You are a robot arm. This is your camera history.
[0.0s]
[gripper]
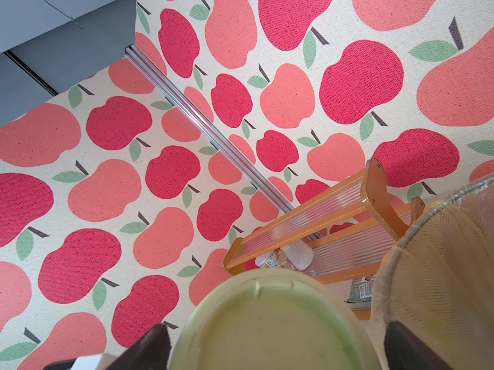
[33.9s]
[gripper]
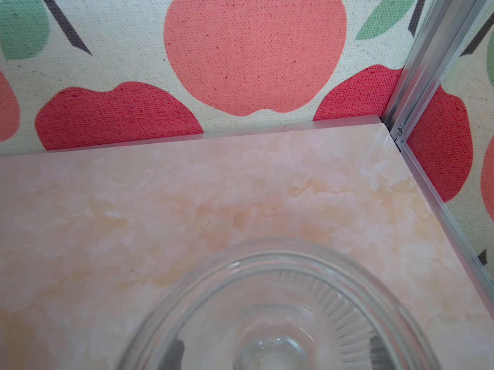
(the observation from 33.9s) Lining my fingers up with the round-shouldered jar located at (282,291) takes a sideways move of 0.6 centimeters right.
